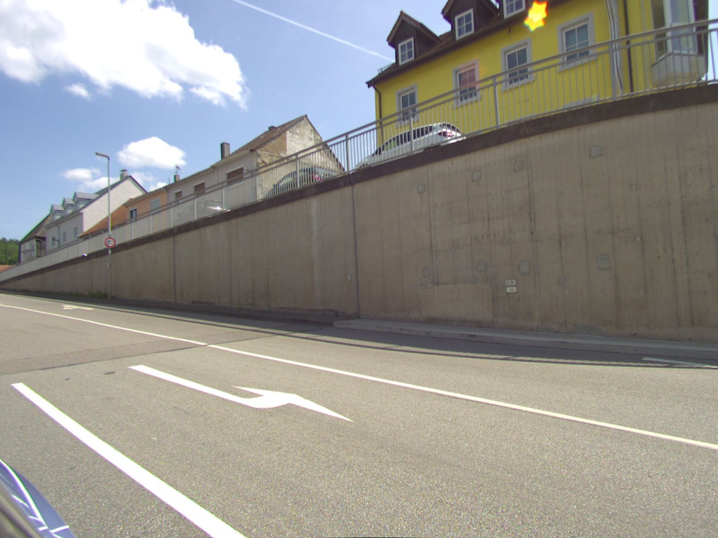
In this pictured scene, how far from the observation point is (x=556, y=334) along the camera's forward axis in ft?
30.2

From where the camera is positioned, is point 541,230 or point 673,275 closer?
point 673,275

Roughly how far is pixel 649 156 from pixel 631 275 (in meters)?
2.29

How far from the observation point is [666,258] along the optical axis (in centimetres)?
837

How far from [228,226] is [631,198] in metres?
14.2

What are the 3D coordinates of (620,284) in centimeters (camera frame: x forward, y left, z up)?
(867, -520, -30)

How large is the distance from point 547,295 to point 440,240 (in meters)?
2.94

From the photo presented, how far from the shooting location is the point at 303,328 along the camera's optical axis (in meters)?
12.5

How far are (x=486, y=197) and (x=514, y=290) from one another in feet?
7.33

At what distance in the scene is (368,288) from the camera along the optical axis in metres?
12.8

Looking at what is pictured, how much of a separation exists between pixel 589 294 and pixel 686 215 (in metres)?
2.26

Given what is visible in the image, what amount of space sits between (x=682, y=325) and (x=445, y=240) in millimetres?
5164

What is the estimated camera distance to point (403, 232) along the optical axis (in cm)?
1198

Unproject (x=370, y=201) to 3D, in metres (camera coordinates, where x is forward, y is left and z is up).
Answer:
(12.79, -0.34, 1.87)

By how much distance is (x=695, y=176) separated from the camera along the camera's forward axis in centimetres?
822

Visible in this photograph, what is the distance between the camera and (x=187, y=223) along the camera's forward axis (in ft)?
68.1

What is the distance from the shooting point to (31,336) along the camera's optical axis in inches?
480

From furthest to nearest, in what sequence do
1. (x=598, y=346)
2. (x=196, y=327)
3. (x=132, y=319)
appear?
(x=132, y=319)
(x=196, y=327)
(x=598, y=346)

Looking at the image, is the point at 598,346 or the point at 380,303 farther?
the point at 380,303

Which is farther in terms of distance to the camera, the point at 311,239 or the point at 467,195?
the point at 311,239

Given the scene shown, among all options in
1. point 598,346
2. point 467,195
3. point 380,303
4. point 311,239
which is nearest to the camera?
point 598,346

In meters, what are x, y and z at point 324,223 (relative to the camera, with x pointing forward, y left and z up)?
(14.14, 1.08, 1.41)

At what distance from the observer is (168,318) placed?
16671mm
